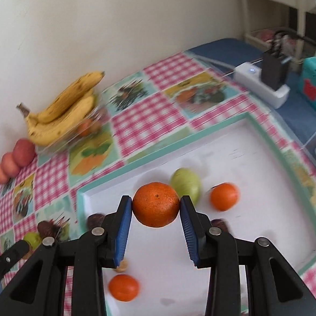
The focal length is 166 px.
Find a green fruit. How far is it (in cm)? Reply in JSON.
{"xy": [187, 183], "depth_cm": 18.4}
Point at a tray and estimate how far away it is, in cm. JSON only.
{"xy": [249, 161], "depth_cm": 20.4}
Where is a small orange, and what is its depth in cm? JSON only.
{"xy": [224, 196], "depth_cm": 16.7}
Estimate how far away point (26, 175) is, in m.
0.365
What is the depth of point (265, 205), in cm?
17.1
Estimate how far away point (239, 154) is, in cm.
21.4
